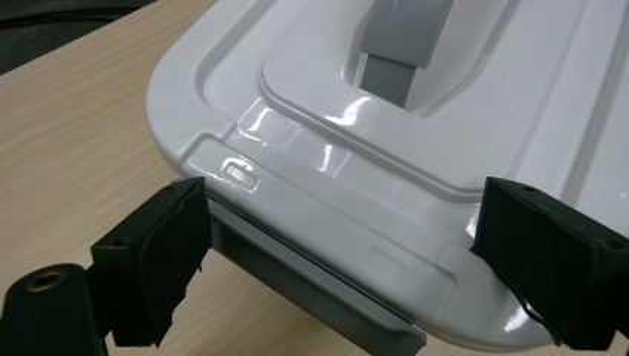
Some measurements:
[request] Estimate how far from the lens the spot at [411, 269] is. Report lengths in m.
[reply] It's about 0.087 m away.
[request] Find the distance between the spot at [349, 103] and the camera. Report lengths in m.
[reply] Depth: 0.113 m.
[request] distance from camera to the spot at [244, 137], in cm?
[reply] The camera is 10.9 cm from the spot at [244, 137].
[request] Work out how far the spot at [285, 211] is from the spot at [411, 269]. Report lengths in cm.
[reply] Best guess: 3.9 cm.
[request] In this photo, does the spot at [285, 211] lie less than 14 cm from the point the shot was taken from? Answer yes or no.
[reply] Yes.
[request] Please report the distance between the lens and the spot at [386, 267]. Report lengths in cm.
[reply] Estimated at 8.7 cm.
